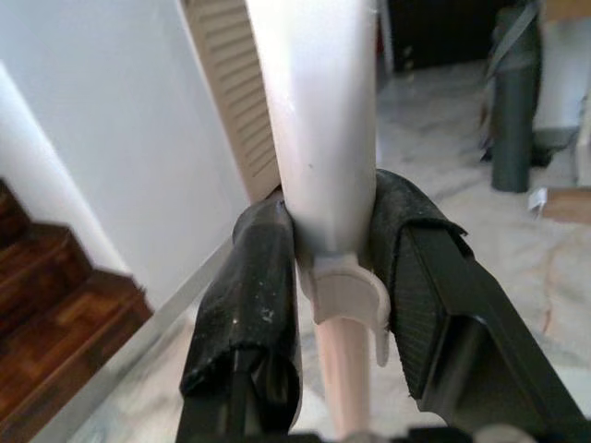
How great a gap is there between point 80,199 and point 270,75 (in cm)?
105.5

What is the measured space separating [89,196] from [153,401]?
57.2 centimetres

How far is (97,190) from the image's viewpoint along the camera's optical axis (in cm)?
99.8

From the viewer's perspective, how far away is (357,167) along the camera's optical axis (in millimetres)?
75

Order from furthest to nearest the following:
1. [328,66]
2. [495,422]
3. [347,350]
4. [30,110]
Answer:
[30,110] → [347,350] → [495,422] → [328,66]

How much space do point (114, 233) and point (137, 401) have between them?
460 millimetres

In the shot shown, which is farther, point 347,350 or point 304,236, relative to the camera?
point 347,350

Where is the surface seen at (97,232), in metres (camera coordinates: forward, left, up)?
(1.028, 0.544, -0.045)

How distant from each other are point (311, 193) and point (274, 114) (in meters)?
0.017

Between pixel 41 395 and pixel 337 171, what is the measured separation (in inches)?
44.34

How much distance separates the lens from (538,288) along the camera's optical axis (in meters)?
1.012

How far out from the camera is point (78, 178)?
0.957m

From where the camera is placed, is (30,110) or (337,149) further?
(30,110)

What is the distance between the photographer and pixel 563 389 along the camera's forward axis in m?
0.079

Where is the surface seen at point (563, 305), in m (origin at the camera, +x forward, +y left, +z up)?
(0.954, -0.680, -0.230)

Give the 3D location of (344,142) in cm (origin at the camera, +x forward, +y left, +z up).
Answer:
(7.1, -0.9, 1.4)

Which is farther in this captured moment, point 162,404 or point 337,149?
point 162,404

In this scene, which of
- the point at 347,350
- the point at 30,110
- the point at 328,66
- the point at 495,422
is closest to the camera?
the point at 328,66

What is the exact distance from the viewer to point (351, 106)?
0.225ft

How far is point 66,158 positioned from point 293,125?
3.413ft

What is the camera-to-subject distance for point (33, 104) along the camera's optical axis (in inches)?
34.48

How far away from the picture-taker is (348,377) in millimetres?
121

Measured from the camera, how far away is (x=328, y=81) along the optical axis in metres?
0.066
